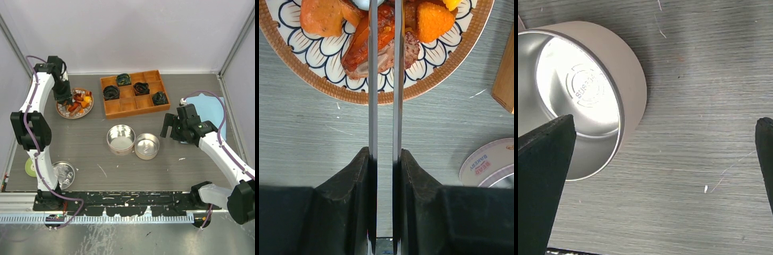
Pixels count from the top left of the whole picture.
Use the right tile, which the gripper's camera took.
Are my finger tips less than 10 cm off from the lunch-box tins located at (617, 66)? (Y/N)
Y
